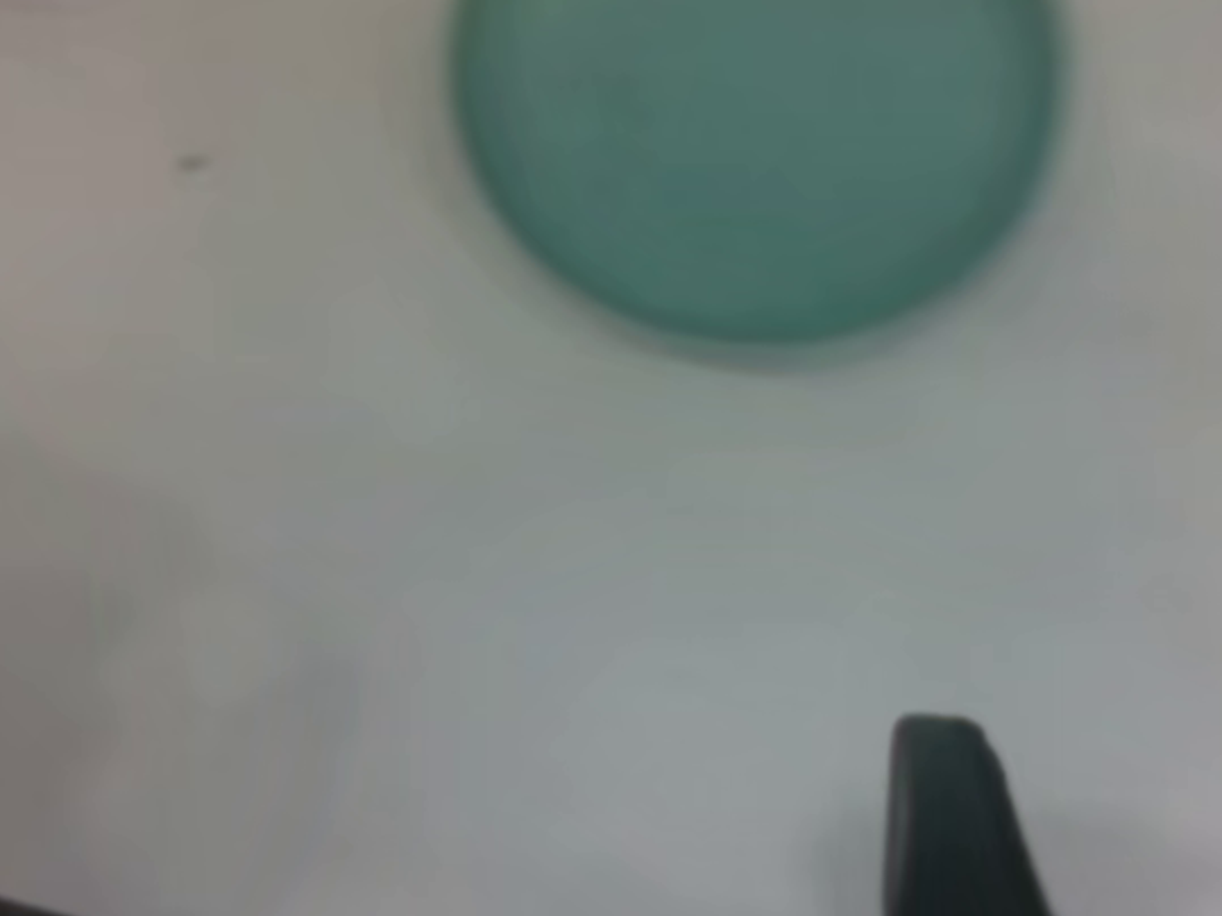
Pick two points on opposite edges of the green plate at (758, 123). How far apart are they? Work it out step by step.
Actual span ≈ 19.8 cm
Edges: (461, 131), (1053, 131)
Apparent span = 1053 - 461 = 592 px
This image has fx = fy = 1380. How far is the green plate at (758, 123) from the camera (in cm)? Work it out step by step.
Distance = focal length · actual span / apparent span = 1380 · 19.8 / 592 = 46.2 cm
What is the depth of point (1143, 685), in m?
0.417
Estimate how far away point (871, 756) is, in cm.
41.6
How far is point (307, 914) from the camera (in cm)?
41.4
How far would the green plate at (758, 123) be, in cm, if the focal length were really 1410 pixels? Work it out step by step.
Distance = focal length · actual span / apparent span = 1410 · 19.8 / 592 = 47.2 cm
